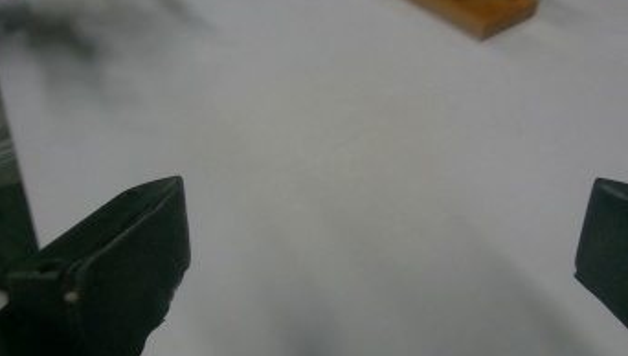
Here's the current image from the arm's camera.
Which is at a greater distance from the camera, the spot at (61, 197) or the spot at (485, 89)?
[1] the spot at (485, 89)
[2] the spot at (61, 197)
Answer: 1
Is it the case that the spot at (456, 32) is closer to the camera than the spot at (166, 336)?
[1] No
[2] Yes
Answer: 1
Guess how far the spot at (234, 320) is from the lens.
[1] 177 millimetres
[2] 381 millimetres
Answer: 1
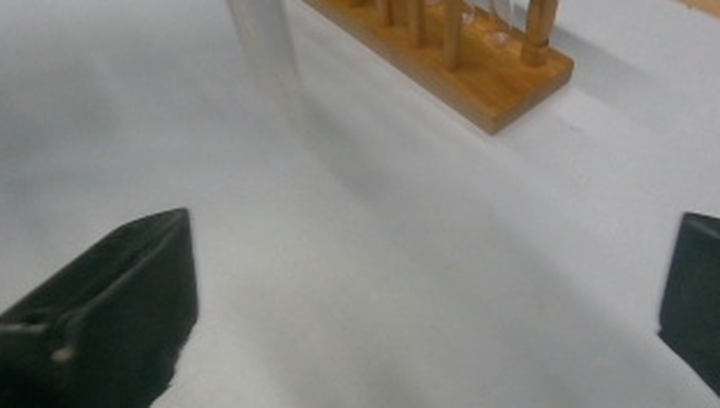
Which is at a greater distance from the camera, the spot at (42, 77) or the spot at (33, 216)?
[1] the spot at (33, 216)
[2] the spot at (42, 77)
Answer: 2
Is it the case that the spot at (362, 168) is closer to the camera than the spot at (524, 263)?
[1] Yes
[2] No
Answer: 2
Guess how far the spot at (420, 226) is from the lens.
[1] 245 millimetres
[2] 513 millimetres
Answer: 1
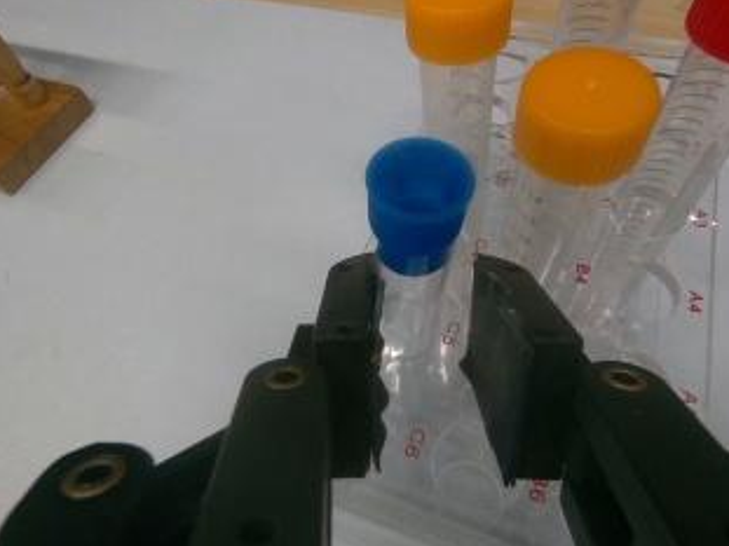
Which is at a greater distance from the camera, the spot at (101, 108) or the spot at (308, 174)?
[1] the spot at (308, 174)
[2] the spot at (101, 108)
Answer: 2
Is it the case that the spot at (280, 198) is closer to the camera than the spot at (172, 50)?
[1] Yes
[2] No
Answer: 1
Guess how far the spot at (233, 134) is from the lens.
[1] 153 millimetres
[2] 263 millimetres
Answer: 2
